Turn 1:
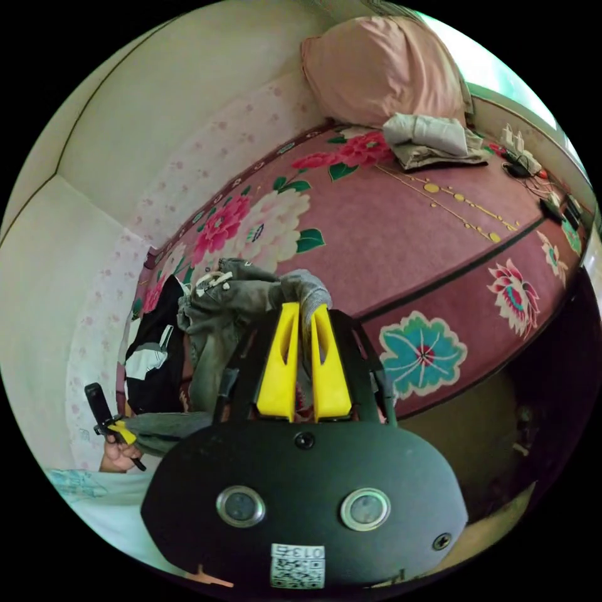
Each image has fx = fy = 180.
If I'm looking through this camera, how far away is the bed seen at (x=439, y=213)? Seen from the camera, the bed seen at (x=439, y=213) lies at a depth of 0.342 metres.
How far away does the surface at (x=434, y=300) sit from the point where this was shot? Seen from the camera, the surface at (x=434, y=300) lies at a depth of 0.286 metres.
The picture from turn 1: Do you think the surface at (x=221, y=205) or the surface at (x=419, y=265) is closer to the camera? In the comparison between the surface at (x=221, y=205) and the surface at (x=419, y=265), the closer to the camera is the surface at (x=419, y=265).
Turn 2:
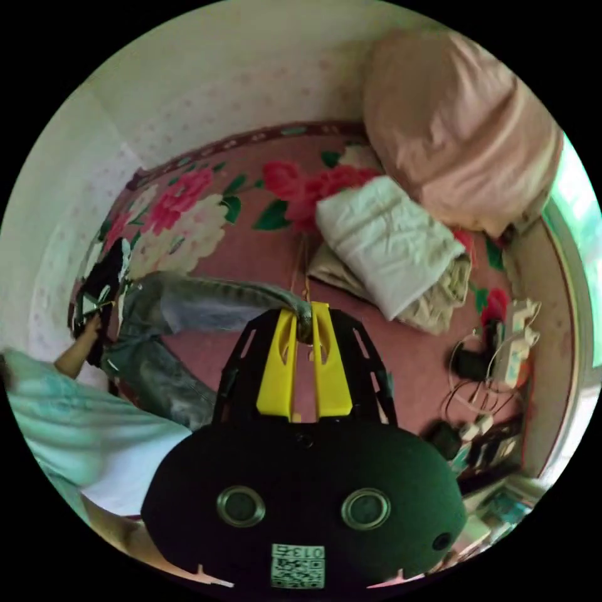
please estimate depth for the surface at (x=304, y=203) The camera is separated from the surface at (x=304, y=203) by 0.677 metres.
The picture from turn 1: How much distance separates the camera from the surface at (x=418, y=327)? The depth of the surface at (x=418, y=327) is 0.285 metres.
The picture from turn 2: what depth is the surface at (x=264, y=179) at From the lens, the surface at (x=264, y=179) is about 0.773 metres away.
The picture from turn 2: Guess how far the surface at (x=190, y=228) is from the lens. The distance from the camera to the surface at (x=190, y=228) is 0.743 metres.
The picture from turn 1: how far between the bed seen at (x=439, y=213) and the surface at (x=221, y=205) From the bed seen at (x=439, y=213) to the surface at (x=221, y=205) it is 1.487 metres.
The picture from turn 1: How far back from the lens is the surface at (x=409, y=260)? The surface at (x=409, y=260) appears at a camera distance of 0.340 metres.
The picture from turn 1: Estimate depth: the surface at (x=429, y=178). The camera is separated from the surface at (x=429, y=178) by 0.397 metres.
